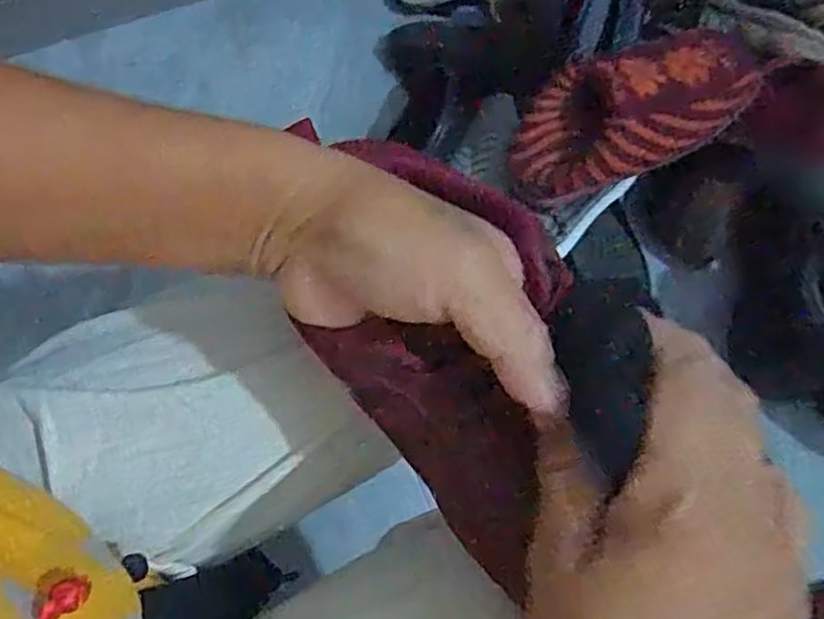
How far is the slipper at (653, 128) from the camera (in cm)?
63.7
